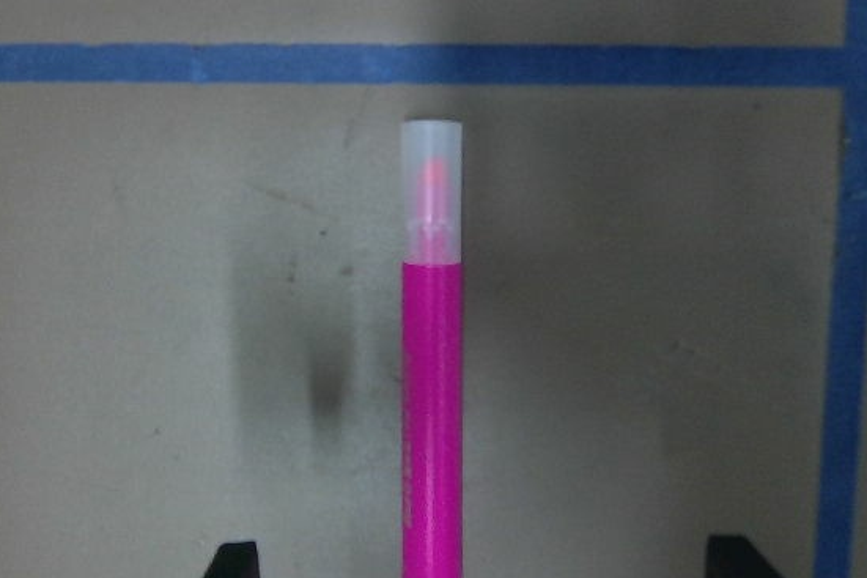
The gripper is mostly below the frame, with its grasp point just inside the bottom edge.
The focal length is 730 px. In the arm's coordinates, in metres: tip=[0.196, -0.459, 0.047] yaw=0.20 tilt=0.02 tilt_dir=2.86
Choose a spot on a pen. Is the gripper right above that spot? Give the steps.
Pen: at (433, 416)
Where the gripper would land: (471, 489)
Gap right in the picture ~ -0.009 m
Gap up in the picture ~ 0.025 m
Picture right, in the arm's axes = (cos(yaw), sin(yaw)) = (cos(0.20), sin(0.20)) = (0.980, 0.199)
Picture up, in the arm's axes = (-sin(yaw), cos(yaw)) = (-0.199, 0.980)
Move = gap right * picture right + gap up * picture up = -0.009 * (0.980, 0.199) + 0.025 * (-0.199, 0.980) = (-0.014, 0.023) m
New position = tip + move = (0.196, -0.459) + (-0.014, 0.023) = (0.182, -0.436) m
Distance to move = sqrt((-0.014)**2 + 0.023**2) = 0.027 m
Lined up (within 0.02 m)? 0.027 >= 0.02, so no
